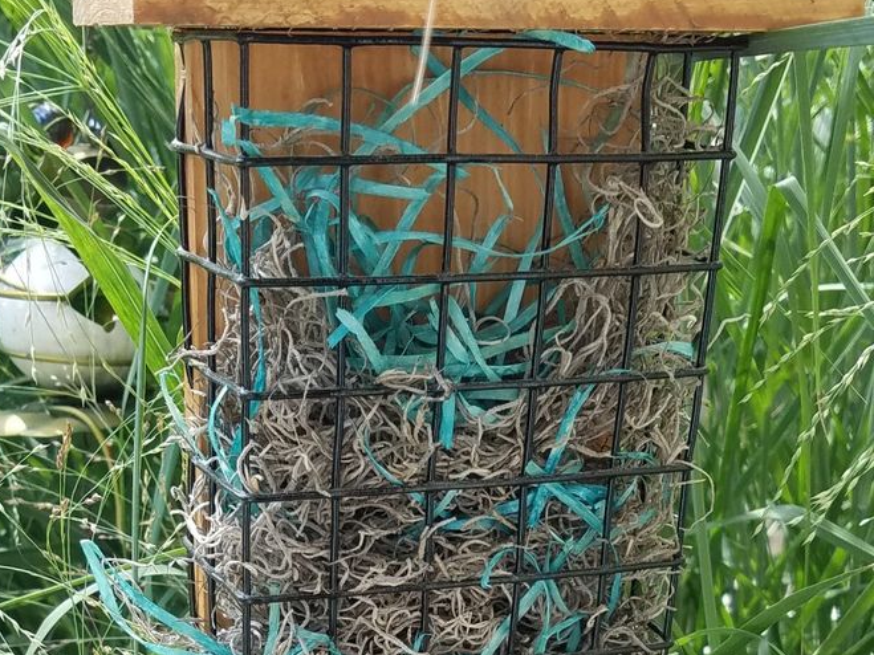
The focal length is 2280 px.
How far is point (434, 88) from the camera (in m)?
0.550
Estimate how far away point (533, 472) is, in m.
0.590
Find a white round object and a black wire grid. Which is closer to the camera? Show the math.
White round object: at (55, 321), depth ≈ 80.8 cm
Black wire grid: at (255, 594), depth ≈ 57.9 cm
Compare the depths: 57.9 < 80.8
Closer to the camera: black wire grid
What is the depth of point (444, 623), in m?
0.594
